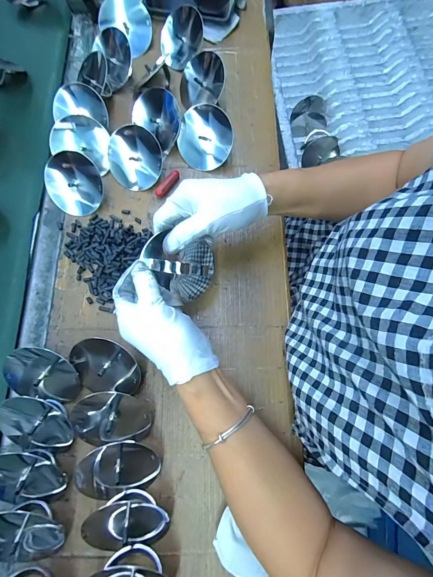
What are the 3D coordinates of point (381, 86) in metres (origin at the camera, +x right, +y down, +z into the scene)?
(0.408, -0.498, 0.715)

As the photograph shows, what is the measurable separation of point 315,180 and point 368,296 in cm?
17.2

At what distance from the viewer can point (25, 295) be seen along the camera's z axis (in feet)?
1.285

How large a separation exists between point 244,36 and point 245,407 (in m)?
0.598

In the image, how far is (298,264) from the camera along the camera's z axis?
1.526ft

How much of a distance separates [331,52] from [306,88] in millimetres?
102

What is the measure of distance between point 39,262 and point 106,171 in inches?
6.34

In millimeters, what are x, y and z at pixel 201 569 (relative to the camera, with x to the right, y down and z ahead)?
(-15, 293, 301)

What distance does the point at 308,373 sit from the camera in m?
0.274

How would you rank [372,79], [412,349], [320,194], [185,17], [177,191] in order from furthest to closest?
1. [372,79]
2. [185,17]
3. [320,194]
4. [177,191]
5. [412,349]

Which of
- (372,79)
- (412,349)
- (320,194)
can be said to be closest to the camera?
(412,349)

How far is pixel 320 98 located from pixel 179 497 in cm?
83.2

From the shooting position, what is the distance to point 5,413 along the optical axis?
0.321m

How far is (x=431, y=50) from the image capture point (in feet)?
2.427

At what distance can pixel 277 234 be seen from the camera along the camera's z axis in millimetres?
408

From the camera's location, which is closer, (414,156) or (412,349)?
(412,349)

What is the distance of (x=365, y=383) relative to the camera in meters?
0.212

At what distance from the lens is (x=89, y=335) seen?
0.371m

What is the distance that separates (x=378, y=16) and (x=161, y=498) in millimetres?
1130

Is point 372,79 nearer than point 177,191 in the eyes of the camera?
No

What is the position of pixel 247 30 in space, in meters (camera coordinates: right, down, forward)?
(0.055, -0.457, 0.512)

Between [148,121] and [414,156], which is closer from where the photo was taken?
[414,156]

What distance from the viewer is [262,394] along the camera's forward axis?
0.353 meters
